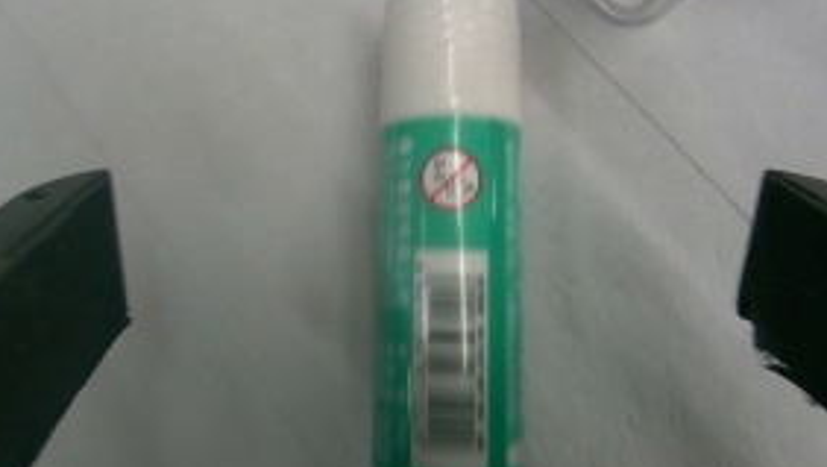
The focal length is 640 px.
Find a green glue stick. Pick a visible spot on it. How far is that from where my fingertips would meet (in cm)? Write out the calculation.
Where the fingertips would meet: pixel (421, 192), depth ≈ 11.2 cm
Green glue stick: pixel (447, 433), depth ≈ 9.5 cm
Ahead = object depth − fingertip depth = 9.5 − 11.2 = -1.7 cm
Right of the fingertips ≈ 0.3 cm
Down from the fingertips ≈ 3.5 cm
Total distance = √(ahead² + right² + down²) = √((-1.7)² + 0.3² + 3.5²) = 3.9 cm
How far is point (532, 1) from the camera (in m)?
0.137
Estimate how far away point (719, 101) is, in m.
0.128
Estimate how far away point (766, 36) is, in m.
0.131
